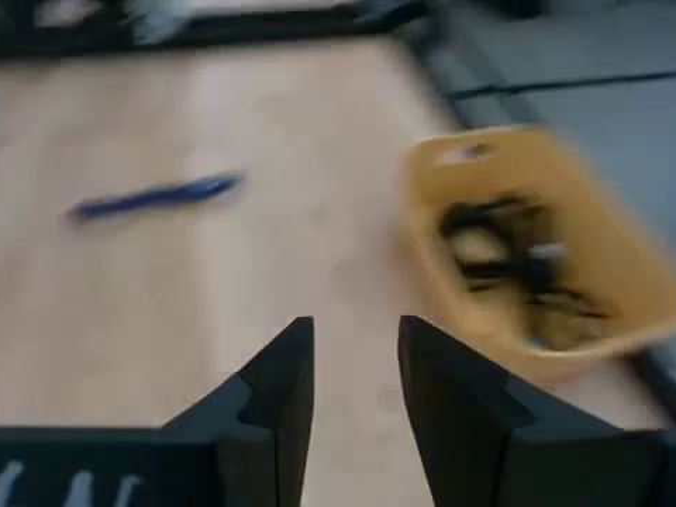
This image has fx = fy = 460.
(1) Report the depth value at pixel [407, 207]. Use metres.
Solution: about 0.377 m
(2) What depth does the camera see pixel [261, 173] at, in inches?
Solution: about 17.5 in
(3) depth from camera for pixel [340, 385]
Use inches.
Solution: about 12.5 in
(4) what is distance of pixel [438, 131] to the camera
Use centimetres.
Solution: about 51.6 cm
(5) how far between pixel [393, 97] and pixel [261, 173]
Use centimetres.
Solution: about 20.7 cm
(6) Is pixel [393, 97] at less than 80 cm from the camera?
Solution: yes
